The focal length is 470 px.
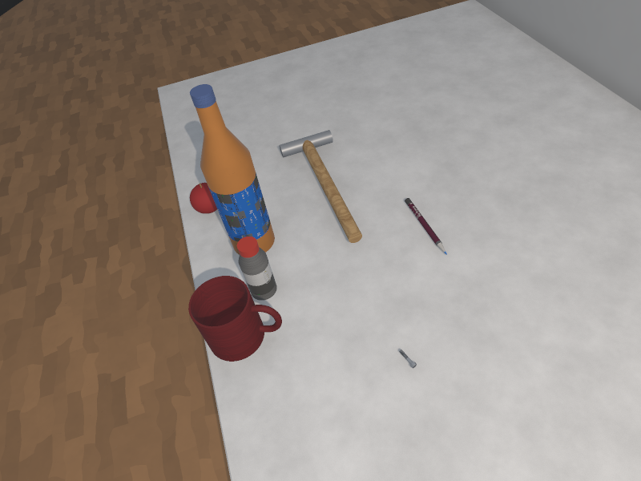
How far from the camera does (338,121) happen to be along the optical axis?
1.038m

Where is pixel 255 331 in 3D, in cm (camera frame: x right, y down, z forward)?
(-9.2, 13.0, 66.9)

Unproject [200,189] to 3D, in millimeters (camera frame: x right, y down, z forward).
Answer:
(-220, -94, 858)

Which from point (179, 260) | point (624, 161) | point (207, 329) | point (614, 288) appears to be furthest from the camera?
point (179, 260)

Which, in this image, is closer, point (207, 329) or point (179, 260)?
point (207, 329)

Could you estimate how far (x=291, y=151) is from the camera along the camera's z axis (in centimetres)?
96.3

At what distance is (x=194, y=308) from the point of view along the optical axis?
653 mm

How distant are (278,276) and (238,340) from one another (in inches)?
6.15

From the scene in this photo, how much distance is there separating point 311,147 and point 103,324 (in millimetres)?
985

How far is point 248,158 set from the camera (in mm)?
686

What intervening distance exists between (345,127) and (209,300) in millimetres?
522

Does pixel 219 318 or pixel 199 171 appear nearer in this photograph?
pixel 219 318

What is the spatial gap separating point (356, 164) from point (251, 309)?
1.373 feet

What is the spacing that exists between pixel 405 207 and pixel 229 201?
320 millimetres

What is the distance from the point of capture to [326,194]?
2.834ft

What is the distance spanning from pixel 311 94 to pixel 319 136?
0.204 meters

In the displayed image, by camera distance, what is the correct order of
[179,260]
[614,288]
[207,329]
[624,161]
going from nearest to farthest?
1. [207,329]
2. [614,288]
3. [624,161]
4. [179,260]

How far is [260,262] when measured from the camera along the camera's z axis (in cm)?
68.8

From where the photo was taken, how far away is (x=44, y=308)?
1571mm

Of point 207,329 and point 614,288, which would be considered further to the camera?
point 614,288

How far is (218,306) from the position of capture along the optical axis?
2.322 ft

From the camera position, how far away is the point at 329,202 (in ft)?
2.800

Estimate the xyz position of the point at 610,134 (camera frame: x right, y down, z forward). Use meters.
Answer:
(0.560, -0.205, 0.902)
